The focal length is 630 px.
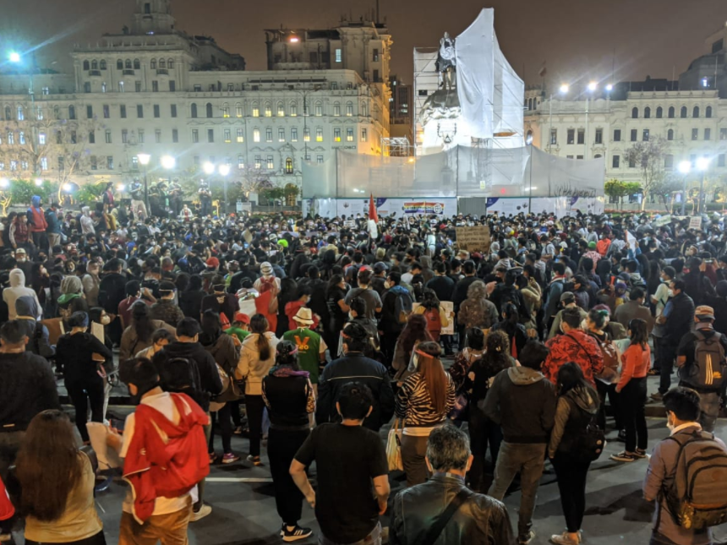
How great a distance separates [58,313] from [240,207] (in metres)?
20.1

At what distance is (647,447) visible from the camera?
7.37m

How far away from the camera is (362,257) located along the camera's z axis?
11070mm

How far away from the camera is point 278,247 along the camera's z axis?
15.6m

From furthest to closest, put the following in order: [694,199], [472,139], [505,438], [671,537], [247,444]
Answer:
[694,199] > [472,139] > [247,444] > [505,438] > [671,537]

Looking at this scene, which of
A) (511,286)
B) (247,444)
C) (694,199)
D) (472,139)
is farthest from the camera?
(694,199)

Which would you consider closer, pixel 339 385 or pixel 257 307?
pixel 339 385

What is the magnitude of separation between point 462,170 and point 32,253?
82.3 feet

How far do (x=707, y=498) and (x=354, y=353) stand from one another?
2.74 m

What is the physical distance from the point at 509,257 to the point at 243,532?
27.2 feet

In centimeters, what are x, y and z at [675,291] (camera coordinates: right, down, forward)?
(423, 25, 856)

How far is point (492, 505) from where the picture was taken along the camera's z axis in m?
3.07

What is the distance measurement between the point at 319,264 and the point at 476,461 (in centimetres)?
678

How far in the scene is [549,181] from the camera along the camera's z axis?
3586 centimetres

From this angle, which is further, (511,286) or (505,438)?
(511,286)

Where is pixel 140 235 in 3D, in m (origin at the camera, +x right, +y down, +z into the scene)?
(-6.24, -1.04, 17.70)

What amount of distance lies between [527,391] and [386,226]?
1718cm

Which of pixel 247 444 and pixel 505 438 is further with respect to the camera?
pixel 247 444

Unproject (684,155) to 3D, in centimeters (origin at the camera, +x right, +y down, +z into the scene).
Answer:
(3840, -1407, 7558)

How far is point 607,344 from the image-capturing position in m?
6.20

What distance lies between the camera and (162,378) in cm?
476

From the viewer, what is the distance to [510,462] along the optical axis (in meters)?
5.15

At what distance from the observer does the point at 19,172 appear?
64795 millimetres
